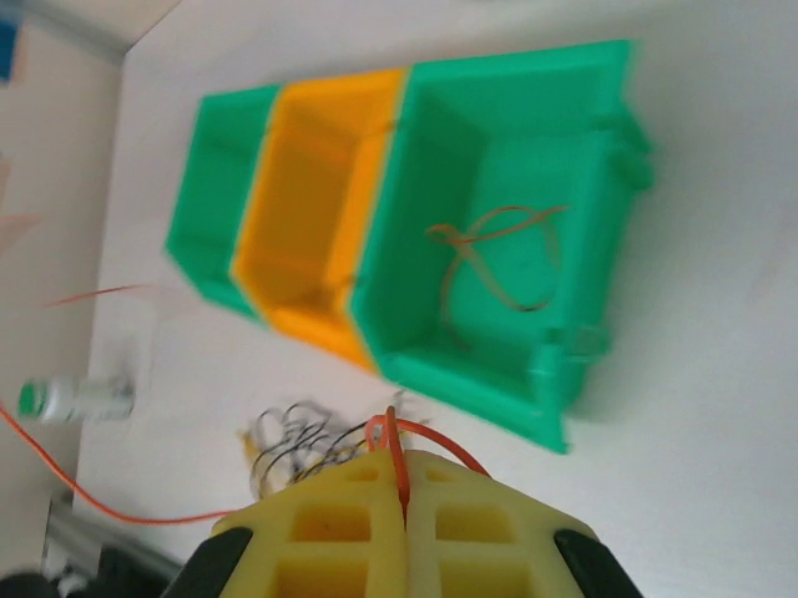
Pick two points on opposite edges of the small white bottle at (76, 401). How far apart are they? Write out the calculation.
Real size ≈ 5.0 cm
Edges: (76, 376), (76, 420)
Size in pixels = 420 - 376 = 44 px
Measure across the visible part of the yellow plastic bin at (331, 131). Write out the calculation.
Real size ≈ 17.8 cm
Edges: (300, 339), (329, 79)
Size in pixels = √((329 - 300)² + (339 - 79)²) = 262 px
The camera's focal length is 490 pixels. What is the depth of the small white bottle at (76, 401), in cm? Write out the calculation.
Distance = focal length × real size / size in pixels = 490 × 5.0 / 44 = 55.7 cm
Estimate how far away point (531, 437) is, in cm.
24.4
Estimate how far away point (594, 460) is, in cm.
25.5
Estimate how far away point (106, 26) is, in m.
0.788
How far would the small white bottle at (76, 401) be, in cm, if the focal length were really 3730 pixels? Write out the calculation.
Distance = focal length × real size / size in pixels = 3730 × 5.0 / 44 = 423.9 cm
